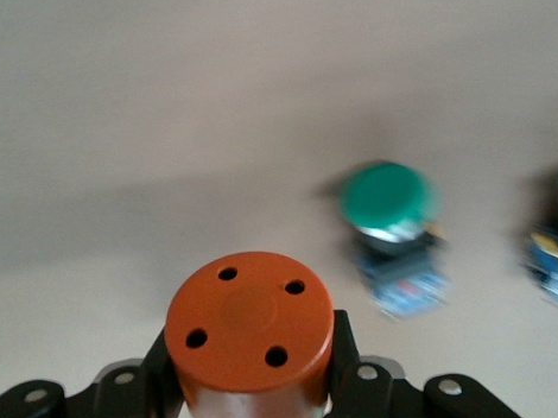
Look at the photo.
With only the camera's flash lighting them and equally reflective surfaces, which should I tell someone will look dimmer, the orange cylinder at (x=249, y=321) or the green-capped button at (x=386, y=196)? Answer in JSON.
=> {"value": "the green-capped button"}
Is the green-capped button at (x=386, y=196)'s pixel x-coordinate greater than half the image width? Answer in JSON.
=> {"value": "yes"}
Compared with the orange cylinder at (x=249, y=321), which side edge of the frame is the green-capped button at (x=386, y=196) closer to, left or right? Answer in JSON.
=> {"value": "right"}
If a depth image from this camera shows near things brighter, would the orange cylinder at (x=249, y=321) appear darker than the green-capped button at (x=386, y=196)? Answer in JSON.
=> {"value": "no"}
